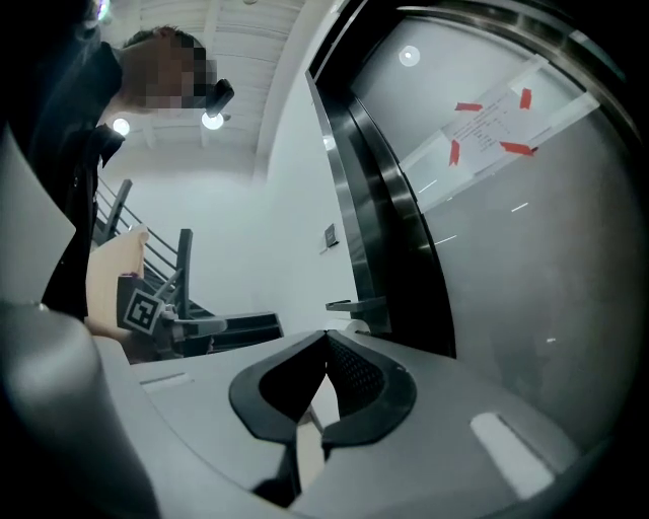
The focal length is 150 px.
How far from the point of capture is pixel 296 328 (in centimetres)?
124.1

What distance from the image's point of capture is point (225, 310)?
2.770m

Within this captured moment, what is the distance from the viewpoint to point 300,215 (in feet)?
3.638

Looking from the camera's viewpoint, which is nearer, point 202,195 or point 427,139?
point 427,139

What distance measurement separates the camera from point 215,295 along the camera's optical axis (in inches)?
108.69

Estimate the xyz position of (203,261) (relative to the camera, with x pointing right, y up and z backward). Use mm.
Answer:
(-2639, -134, -2816)

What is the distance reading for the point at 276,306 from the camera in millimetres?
2066

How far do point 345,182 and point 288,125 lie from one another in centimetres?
211.7

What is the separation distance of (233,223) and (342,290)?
361.5 centimetres

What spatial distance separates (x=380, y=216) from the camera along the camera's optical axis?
1.711 feet

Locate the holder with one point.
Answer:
[351, 303]

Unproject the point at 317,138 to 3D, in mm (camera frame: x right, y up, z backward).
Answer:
(-47, 768, -868)

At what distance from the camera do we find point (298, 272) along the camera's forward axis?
114.8cm

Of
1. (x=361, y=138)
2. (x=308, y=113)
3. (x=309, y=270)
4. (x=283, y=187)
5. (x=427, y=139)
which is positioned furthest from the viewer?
(x=283, y=187)

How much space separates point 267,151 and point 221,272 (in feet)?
11.894

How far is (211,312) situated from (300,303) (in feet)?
9.059

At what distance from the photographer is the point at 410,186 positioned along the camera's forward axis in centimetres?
51.8

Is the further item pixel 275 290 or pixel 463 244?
pixel 275 290
